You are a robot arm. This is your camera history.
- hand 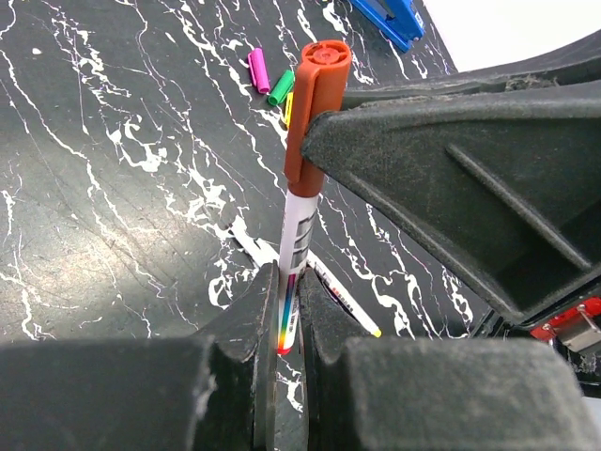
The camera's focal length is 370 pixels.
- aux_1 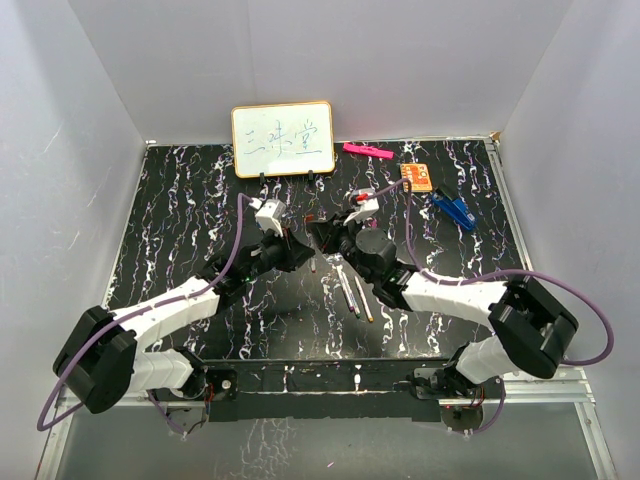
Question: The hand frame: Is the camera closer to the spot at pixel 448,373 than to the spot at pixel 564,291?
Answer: yes

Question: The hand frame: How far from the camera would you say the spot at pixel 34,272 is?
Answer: roughly 21.8 centimetres

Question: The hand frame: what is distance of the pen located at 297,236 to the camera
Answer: roughly 12.1 centimetres

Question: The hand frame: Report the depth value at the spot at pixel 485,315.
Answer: roughly 47.5 centimetres

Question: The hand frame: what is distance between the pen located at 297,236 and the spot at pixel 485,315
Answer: roughly 44.6 centimetres

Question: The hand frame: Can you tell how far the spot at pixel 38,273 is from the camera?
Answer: roughly 21.9 centimetres

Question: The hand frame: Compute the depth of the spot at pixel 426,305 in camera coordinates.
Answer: roughly 40.5 centimetres

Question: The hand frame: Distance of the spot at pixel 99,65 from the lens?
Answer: roughly 27.0 centimetres

